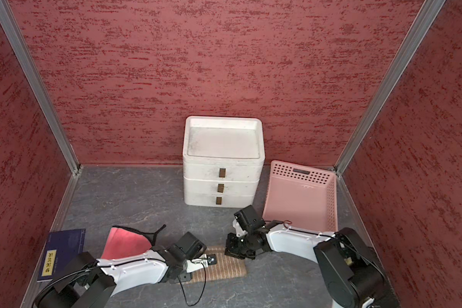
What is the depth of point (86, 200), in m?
1.119
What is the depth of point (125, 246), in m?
0.974
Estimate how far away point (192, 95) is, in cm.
99.5
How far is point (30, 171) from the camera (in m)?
0.939
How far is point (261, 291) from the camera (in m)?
0.888
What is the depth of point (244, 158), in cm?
91.4
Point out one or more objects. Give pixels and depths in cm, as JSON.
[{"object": "white three-drawer storage box", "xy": [224, 158], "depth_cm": 91.6}]
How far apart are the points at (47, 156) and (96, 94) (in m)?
0.305
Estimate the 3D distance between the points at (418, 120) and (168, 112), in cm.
81.4
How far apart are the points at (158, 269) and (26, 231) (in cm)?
58.0
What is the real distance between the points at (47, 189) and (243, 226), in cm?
75.6
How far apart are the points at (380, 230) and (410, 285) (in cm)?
20.5
